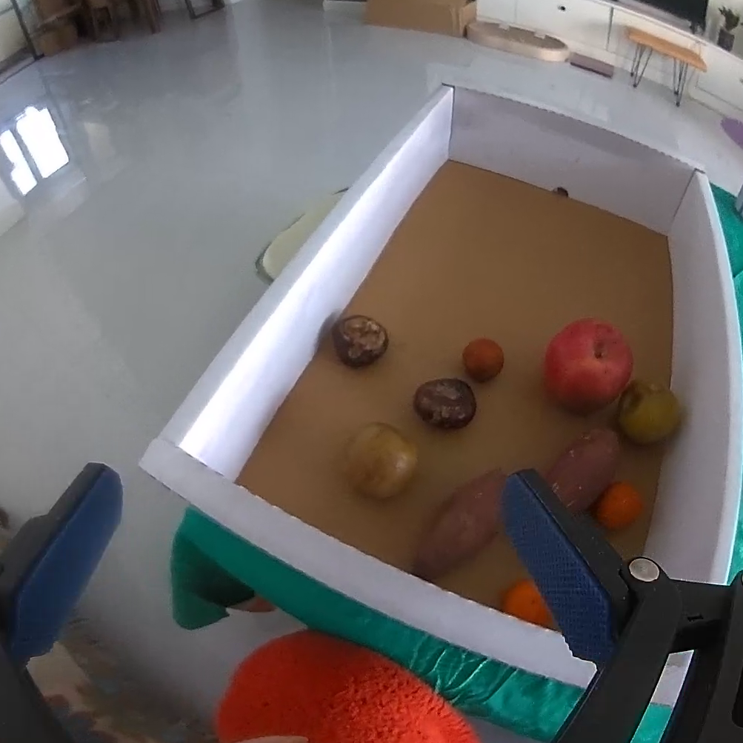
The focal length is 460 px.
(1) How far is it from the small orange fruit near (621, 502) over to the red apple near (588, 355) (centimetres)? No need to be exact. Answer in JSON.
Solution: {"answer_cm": 10}
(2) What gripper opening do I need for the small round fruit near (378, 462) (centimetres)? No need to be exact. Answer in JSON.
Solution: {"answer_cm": 4}
